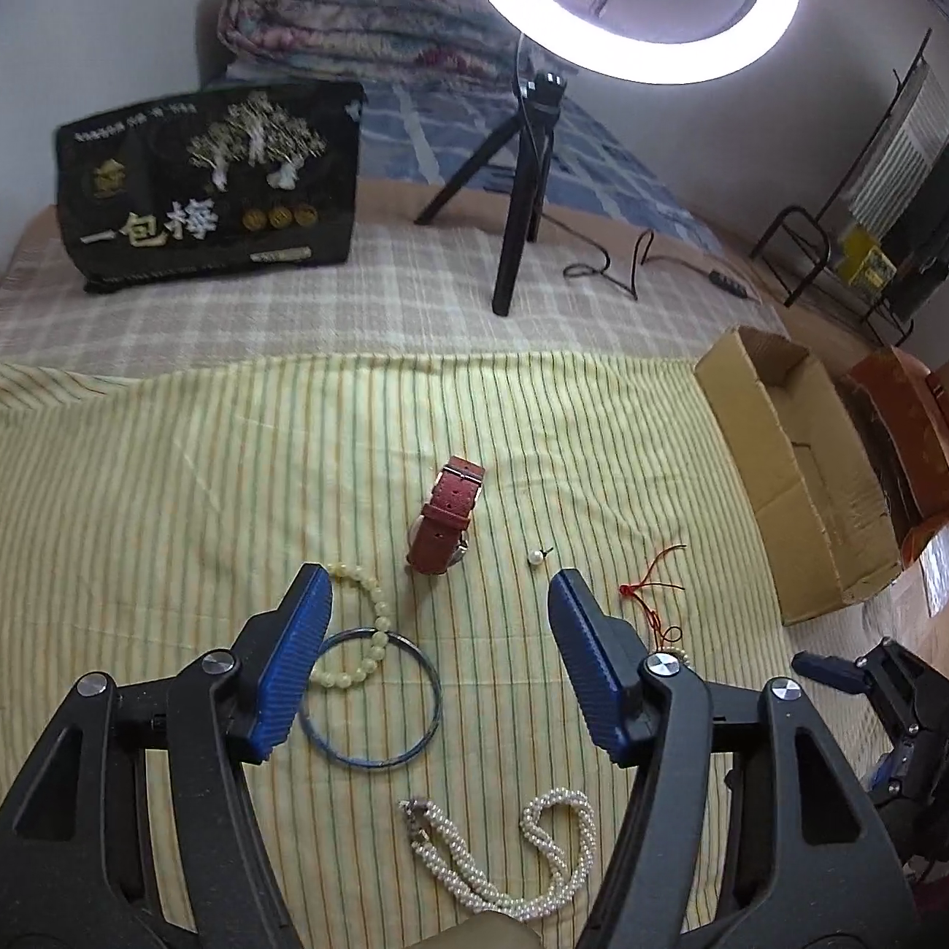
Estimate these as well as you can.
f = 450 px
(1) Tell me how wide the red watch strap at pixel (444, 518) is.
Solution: 0.021 meters
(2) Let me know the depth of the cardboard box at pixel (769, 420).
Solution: 0.277 meters
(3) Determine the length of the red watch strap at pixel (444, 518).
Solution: 0.056 meters
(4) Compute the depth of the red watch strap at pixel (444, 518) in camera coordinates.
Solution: 0.193 meters
